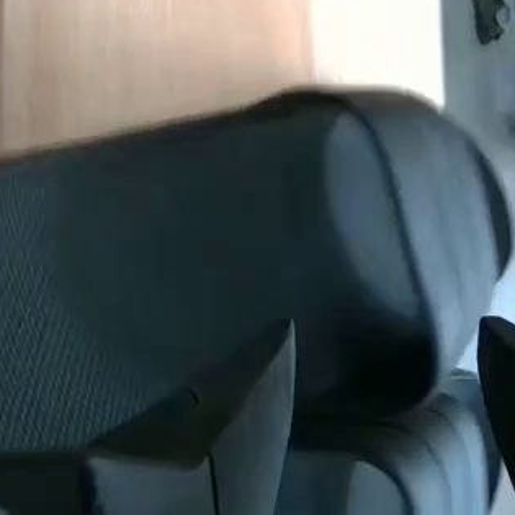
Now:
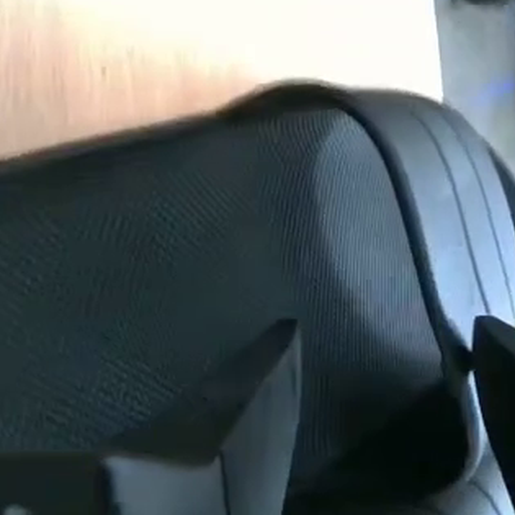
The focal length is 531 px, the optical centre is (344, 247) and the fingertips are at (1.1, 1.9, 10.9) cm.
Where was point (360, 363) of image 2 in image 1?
[356, 317]
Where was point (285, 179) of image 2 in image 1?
[298, 170]
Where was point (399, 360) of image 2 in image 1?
[388, 319]
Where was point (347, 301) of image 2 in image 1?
[346, 275]
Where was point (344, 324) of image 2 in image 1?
[343, 291]
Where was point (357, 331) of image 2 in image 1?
[354, 296]
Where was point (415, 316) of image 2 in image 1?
[402, 291]
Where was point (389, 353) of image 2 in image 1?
[380, 314]
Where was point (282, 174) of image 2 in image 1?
[295, 166]
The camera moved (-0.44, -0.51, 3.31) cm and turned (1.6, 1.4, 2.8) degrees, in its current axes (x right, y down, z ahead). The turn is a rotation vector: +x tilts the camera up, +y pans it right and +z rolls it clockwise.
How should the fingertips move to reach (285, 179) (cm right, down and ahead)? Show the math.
Match in image 1: (298, 170)
Lens distortion: small
Corrected for the turn = (298, 170) rotated by (-1.6, -1.4, -2.8) degrees = (282, 188)
Disparity in y = 188 - 179 = 9 px, too small to triangulate
Depth ≈ 12.3 cm
Right of the camera = (x - centre x) × depth / focal length = (285 - 344) × 12.3 / 531 = -1.4 cm
Down from the camera = (y - centre y) × depth / focal length = (179 - 247) × 12.3 / 531 = -1.6 cm
From the fingertips = (right, down, depth) - fingertips = (-1.4, -1.6, 12.3) - (1.1, 1.9, 10.9) = (-2.5, -3.5, 1.4) cm
Would closing now pinch that exact spot? no
